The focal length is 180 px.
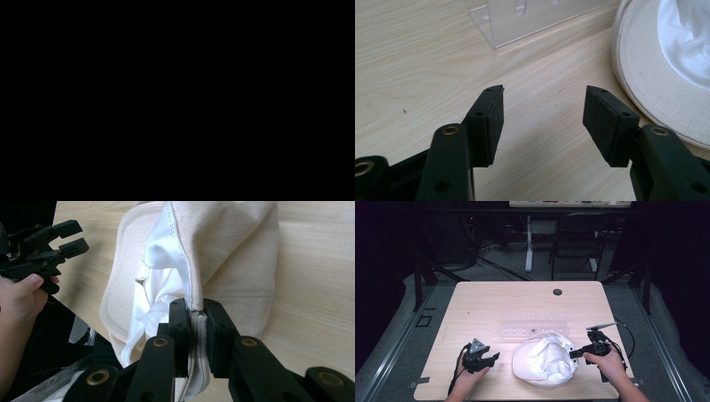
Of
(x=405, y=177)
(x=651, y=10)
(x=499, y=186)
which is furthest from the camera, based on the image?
(x=651, y=10)

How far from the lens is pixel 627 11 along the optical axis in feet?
0.527

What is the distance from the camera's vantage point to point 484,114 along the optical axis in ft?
0.243

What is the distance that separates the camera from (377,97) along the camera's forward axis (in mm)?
146

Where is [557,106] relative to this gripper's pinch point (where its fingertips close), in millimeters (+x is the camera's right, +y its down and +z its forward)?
(11, 3, 40)

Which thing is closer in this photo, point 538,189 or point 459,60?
point 538,189

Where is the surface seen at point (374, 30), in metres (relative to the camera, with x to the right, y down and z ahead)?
(-0.158, -0.070, 0.181)

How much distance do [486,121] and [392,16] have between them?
202mm

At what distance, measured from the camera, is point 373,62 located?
16.2cm

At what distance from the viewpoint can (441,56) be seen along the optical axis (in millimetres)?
170

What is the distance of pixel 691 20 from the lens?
0.171 m

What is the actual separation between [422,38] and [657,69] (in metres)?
0.223

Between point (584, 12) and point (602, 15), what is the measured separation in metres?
0.023

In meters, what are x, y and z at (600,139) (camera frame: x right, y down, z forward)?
(0.033, 0.019, 0.088)

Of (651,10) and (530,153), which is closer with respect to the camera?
(530,153)

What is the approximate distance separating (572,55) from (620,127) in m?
0.119

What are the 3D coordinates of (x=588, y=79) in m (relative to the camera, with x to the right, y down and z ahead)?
(0.052, -0.019, 0.167)

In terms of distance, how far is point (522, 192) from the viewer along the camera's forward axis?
0.120 metres

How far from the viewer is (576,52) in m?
0.182

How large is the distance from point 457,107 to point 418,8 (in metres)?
0.138

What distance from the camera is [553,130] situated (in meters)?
0.142

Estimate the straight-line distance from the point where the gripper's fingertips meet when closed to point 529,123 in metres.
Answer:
0.038

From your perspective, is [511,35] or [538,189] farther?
[511,35]

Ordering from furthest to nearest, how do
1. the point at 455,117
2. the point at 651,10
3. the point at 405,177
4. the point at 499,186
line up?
the point at 651,10, the point at 455,117, the point at 499,186, the point at 405,177

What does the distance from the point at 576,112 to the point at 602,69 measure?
2.20 inches

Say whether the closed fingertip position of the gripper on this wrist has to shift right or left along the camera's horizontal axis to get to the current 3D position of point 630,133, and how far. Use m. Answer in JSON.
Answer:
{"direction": "right", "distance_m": 0.031}

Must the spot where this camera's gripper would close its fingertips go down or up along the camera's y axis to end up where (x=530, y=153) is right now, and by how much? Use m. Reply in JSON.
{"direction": "down", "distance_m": 0.037}
